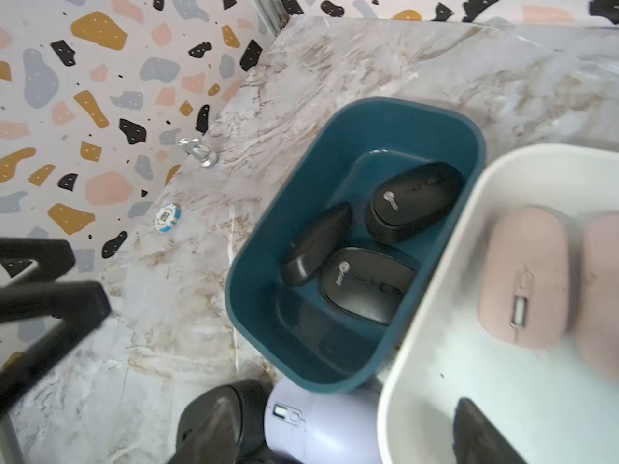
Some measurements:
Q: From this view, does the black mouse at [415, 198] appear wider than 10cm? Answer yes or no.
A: no
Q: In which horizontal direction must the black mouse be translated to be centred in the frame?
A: left
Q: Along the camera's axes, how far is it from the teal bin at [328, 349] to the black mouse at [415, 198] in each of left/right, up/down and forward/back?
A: 8.0cm to the right, then 12.9cm up, then 0.6cm forward
